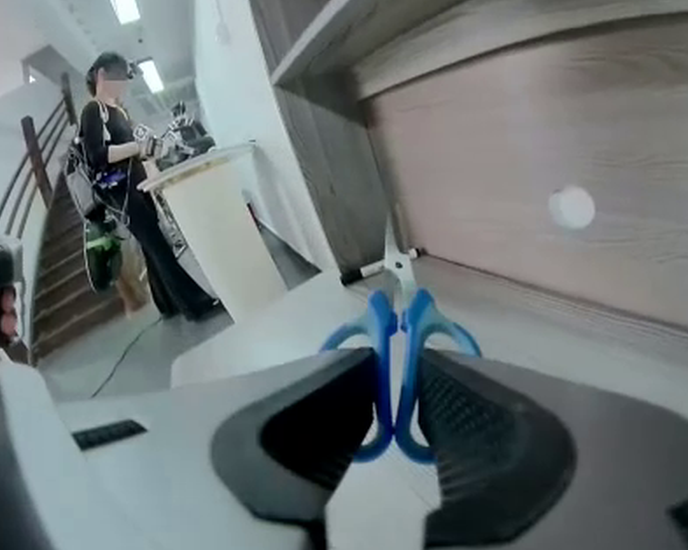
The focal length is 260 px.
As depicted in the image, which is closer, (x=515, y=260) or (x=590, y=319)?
(x=590, y=319)

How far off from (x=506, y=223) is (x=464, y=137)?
10.5 centimetres

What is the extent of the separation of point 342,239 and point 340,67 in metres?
0.26

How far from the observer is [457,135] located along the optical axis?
0.776 feet

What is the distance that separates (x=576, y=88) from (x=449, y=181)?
0.18 meters

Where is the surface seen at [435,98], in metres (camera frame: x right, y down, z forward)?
(0.094, -0.190, 0.233)

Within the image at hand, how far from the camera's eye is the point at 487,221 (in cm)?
26.8

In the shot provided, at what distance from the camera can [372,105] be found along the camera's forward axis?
1.075 feet

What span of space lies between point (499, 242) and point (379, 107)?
0.24 m

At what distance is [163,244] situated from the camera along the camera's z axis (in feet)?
3.86

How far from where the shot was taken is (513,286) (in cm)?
27.8

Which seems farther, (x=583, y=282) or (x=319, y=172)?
(x=319, y=172)

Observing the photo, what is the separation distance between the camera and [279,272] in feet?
4.09

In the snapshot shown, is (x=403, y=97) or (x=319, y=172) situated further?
(x=319, y=172)

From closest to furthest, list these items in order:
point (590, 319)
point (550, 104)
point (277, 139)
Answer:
point (550, 104) → point (590, 319) → point (277, 139)

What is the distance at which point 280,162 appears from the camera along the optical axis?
92.1 cm

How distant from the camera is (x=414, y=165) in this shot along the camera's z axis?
0.32 metres

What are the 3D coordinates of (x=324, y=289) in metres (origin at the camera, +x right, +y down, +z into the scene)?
(-0.034, 0.026, 0.476)

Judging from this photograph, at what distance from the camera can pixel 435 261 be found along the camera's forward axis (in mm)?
386

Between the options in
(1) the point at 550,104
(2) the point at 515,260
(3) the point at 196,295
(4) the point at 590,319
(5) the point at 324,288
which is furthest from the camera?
(3) the point at 196,295

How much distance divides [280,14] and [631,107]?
1.390 feet

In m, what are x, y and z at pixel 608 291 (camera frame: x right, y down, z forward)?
(0.246, 0.029, 0.178)

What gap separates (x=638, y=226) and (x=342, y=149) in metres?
0.38
